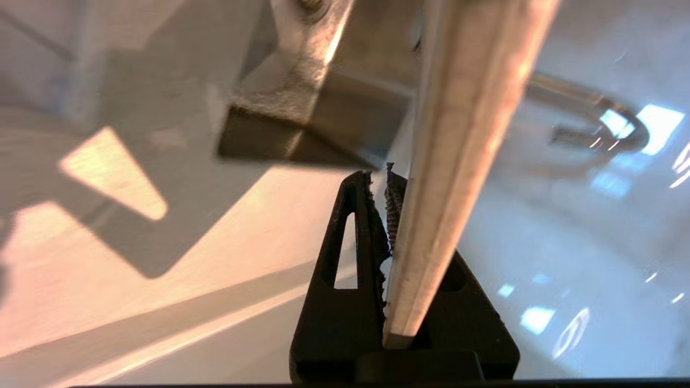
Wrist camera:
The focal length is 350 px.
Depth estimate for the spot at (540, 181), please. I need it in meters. It's 0.642 m away.
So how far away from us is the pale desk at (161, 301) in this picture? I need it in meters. 0.354 m or so.
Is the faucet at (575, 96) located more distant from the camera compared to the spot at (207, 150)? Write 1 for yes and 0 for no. 1
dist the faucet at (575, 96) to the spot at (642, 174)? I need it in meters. It comes to 0.178 m.
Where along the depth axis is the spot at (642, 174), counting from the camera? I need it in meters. 0.580 m.
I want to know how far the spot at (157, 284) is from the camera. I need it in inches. Around 13.4 in.
